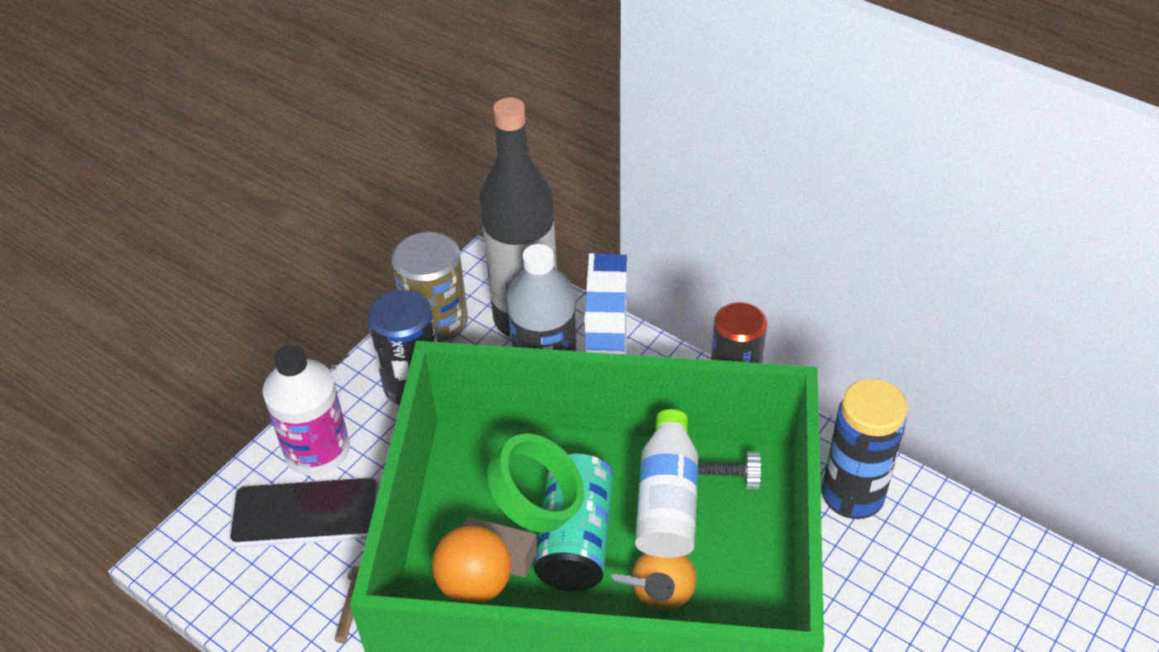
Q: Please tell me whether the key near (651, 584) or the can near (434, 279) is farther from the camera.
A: I think the can.
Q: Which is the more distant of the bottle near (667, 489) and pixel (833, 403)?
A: Pixel (833, 403).
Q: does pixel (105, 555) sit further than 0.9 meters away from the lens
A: Yep
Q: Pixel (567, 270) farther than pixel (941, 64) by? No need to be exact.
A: 1.3 meters, approximately.
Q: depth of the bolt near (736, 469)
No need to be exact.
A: Depth: 1.3 meters.
